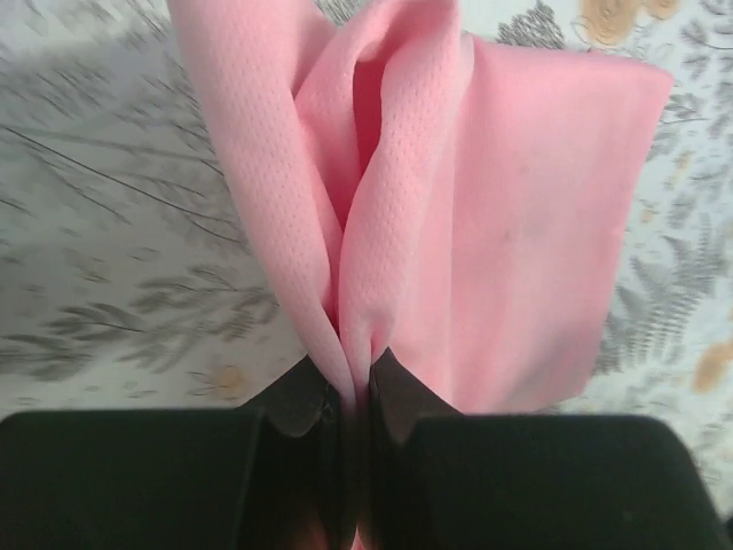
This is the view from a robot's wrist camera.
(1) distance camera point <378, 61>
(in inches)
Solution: 4.2 in.
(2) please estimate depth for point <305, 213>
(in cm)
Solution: 9.3 cm.
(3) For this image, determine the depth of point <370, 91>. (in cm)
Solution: 10.8 cm.
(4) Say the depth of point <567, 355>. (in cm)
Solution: 27.5 cm.
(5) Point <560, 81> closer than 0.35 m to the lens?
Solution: Yes.
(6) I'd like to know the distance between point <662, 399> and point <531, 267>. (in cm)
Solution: 21.9 cm.
